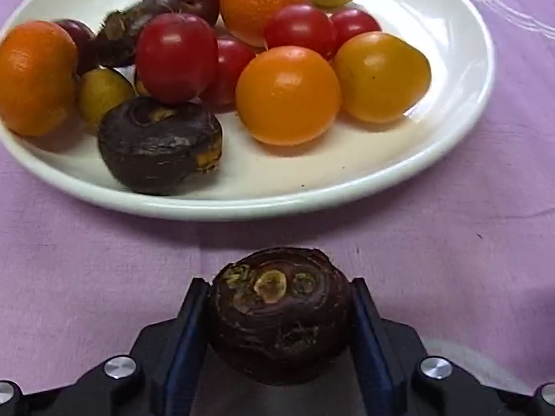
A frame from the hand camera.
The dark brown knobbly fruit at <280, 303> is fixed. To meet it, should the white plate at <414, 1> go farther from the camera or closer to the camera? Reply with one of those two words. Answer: Closer.
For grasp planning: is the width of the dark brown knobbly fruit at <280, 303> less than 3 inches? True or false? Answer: True.
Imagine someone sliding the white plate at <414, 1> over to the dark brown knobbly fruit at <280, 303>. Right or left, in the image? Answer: Left.
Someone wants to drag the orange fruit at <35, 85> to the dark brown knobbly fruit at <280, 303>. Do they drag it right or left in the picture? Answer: Right.
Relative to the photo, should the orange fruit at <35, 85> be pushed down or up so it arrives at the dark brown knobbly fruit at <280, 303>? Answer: Down.
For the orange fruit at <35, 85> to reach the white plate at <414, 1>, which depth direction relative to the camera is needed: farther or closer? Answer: Farther.
